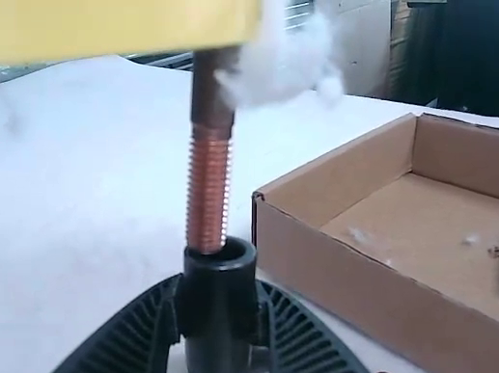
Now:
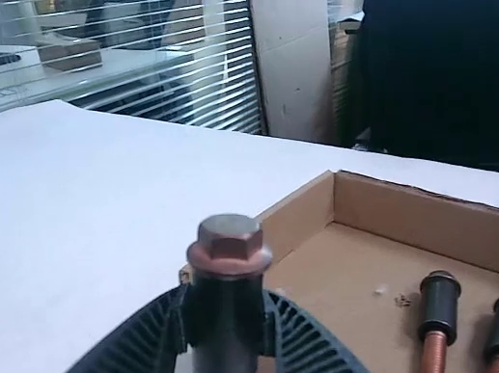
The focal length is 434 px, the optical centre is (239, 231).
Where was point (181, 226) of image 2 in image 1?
[242, 172]
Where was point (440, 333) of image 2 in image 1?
out of view
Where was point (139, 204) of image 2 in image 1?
hidden
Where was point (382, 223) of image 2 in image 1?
[470, 172]
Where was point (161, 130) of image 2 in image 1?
hidden
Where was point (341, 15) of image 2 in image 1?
out of view
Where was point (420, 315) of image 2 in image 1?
out of view
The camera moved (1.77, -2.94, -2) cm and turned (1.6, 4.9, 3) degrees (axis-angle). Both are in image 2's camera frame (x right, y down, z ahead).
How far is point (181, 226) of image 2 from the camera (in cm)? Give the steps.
In image 1: (242, 172)
Lens distortion: small
Without the rotation = (242, 172) rotated by (-1.6, -4.9, -3) degrees = (202, 185)
Shift in y = 185 - 226 = -41 px
Pixels from centre = 185 - 231 = -46 px
Depth = (focal length * move down - pixels from centre * move ahead) / shift = (434 * (-2.94) - (-46) * (-2)) / (-41) = (-1275.96 - 92) / (-41) = -1367.96 / (-41) = 33.4 cm
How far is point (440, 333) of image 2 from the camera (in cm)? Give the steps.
In image 1: out of view, so can't triangulate
Depth ~ 21.8 cm
